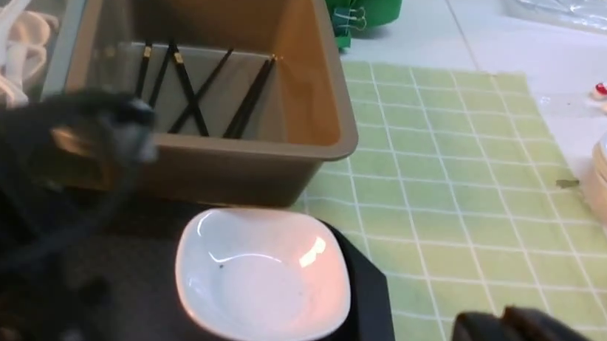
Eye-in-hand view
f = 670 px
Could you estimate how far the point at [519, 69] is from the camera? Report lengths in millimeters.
It's about 854 millimeters away.
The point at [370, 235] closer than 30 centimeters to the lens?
no
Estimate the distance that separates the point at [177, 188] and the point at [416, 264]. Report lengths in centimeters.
The distance is about 20.9 centimeters.
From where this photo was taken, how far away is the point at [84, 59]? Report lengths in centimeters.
About 54.6 centimeters.
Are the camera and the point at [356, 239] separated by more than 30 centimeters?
yes
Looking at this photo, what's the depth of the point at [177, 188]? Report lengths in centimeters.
Estimated at 53.3 centimeters.
